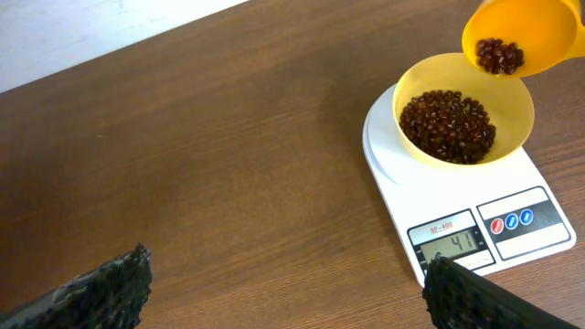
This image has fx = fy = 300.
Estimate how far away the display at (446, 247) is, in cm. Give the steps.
True size ≈ 5.2 cm
Edge pixels: (423, 255), (473, 239)
Size in the image = √((473 − 423)² + (255 − 239)²) = 52 px
Distance = focal length × true size / size in the image = 300 × 5.2 / 52 = 30.0 cm
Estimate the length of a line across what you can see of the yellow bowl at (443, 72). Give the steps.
True size ≈ 11.9 cm
Edge pixels: (396, 86), (522, 144)
Size in the image = √((522 − 396)² + (144 − 86)²) = 139 px
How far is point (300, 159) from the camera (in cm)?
37.3
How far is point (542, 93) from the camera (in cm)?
35.0
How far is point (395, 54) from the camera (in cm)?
40.5
